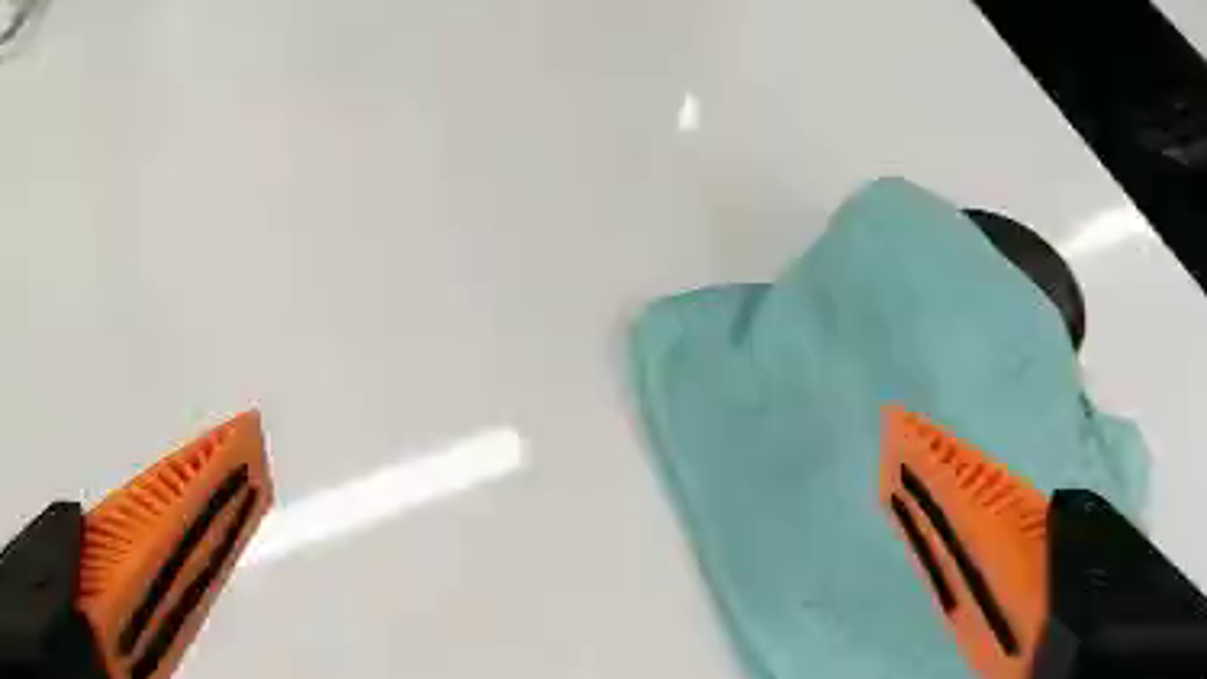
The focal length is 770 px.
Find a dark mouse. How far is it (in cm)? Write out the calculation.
Position in the image: (1028, 239)
Opposite edges: (997, 213), (1084, 321)
Span in pixels = √((1084 − 997)² + (321 − 213)²) = 139 px
Actual span ≈ 6.1 cm
Distance = focal length × actual span ÷ span in pixels = 770 × 6.1 ÷ 139 = 33.8 cm
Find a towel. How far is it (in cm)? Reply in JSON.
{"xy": [770, 384], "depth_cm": 30.8}
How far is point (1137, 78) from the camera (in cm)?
42.7
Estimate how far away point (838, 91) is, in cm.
40.3
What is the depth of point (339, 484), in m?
0.316
